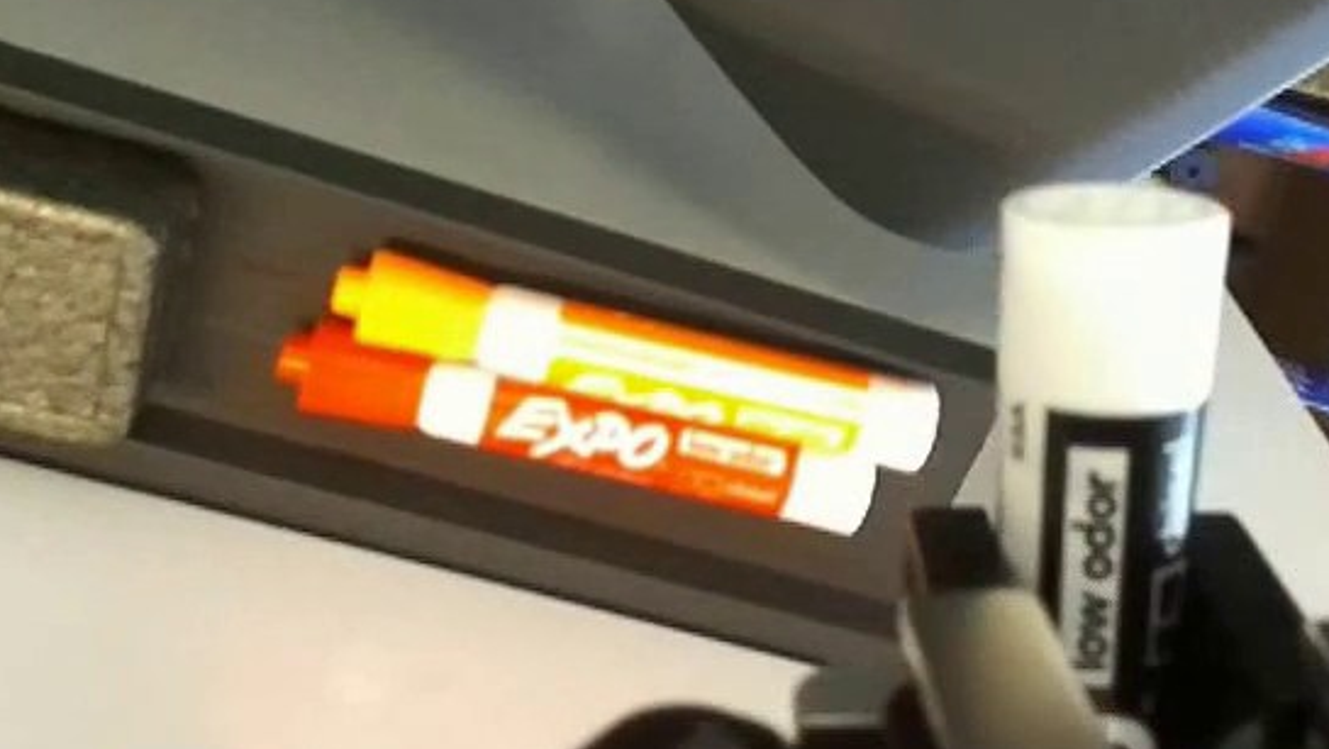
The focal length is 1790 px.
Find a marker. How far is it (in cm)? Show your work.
Location: (420, 308)
Edge pixels: (332, 287), (934, 435)
Size in the image = √((934 - 332)² + (435 - 287)²) = 620 px
Actual size ≈ 12.2 cm
Distance from the camera = focal length × actual size / size in the image = 1790 × 12.2 / 620 = 35.2 cm
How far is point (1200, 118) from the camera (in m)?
0.487
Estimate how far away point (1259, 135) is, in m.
1.072
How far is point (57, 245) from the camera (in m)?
0.315
